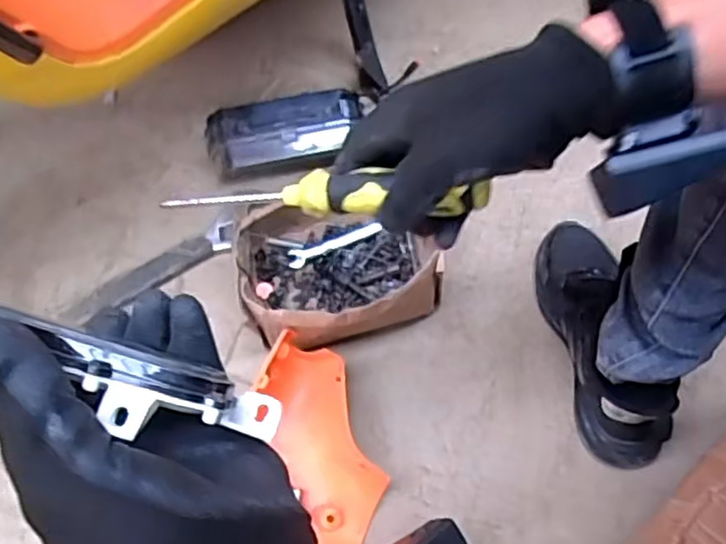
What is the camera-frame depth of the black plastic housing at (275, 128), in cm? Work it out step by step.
Edge pixels: (206, 142), (363, 113)
Physical span across the view: about 18.7 cm
Span in the image = sqrt((363 - 206)^2 + (142 - 113)^2) = 160 px
Focal length: about 680 px
Depth = focal length * physical span / span in the image = 680 * 18.7 / 160 = 79.5 cm
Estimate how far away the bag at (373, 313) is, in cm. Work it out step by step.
Edge pixels: (236, 275), (443, 275)
Physical span across the view: about 22.3 cm
Span in the image = 443 - 236 = 207 px
Depth = focal length * physical span / span in the image = 680 * 22.3 / 207 = 73.3 cm
